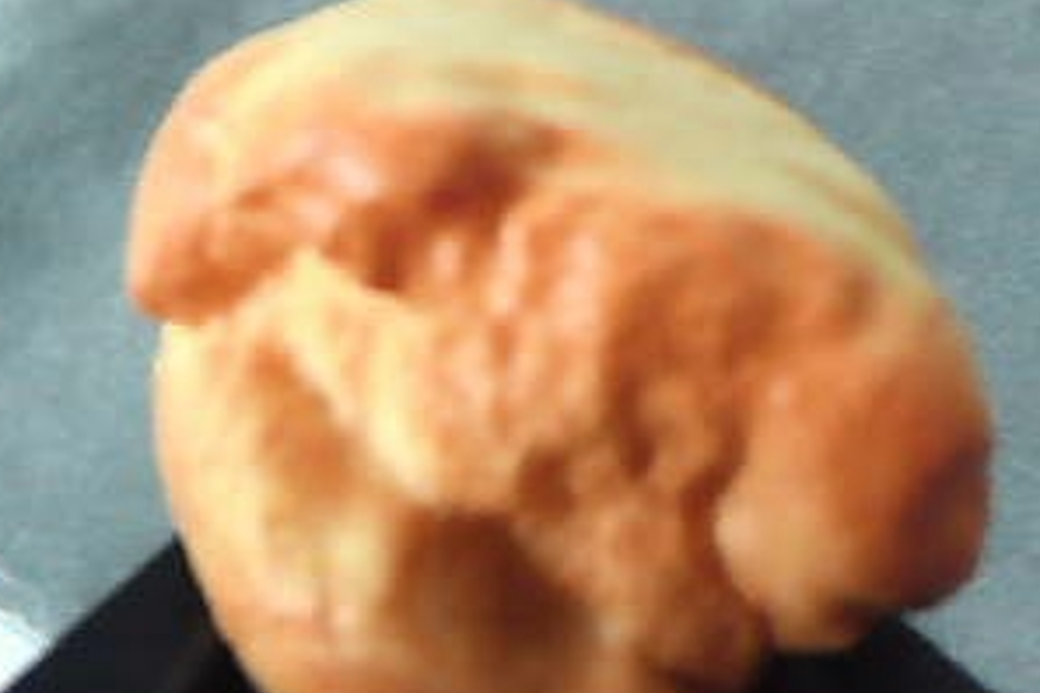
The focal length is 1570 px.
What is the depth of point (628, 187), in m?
0.08
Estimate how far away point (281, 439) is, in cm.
8.2
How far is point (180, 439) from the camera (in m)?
0.09
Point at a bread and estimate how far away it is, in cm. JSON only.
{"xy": [572, 407], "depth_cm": 7.8}
